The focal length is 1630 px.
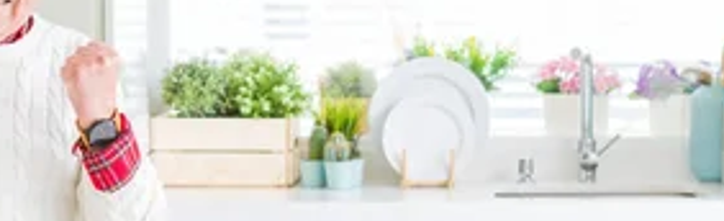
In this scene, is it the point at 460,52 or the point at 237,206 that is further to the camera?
the point at 460,52

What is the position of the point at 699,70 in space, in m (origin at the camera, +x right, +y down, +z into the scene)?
(0.74, -0.09, 3.58)

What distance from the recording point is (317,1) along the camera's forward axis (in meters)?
3.67

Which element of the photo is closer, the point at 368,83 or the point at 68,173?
the point at 68,173

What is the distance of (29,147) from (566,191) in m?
1.58

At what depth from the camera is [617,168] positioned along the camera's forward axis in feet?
11.9

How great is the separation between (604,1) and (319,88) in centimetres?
67

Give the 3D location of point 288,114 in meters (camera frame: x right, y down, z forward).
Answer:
(-0.15, 0.01, 3.31)

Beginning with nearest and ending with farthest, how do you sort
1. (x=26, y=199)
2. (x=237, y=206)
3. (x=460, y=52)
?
(x=26, y=199) < (x=237, y=206) < (x=460, y=52)

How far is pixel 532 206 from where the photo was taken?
3029 mm

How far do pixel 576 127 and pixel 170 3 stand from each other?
0.94 metres

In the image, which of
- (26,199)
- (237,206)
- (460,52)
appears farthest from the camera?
(460,52)

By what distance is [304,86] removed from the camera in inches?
139

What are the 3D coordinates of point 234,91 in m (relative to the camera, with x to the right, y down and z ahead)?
(-0.26, -0.04, 3.31)

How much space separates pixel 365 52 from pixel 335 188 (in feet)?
1.67

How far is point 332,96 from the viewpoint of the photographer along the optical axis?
141 inches

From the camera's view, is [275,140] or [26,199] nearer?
[26,199]

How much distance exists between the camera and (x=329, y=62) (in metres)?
3.67

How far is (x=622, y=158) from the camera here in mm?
3635

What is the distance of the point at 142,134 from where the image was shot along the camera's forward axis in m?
3.24

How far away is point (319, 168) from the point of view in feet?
10.8

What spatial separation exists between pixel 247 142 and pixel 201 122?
101mm

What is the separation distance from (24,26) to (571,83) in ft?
5.53
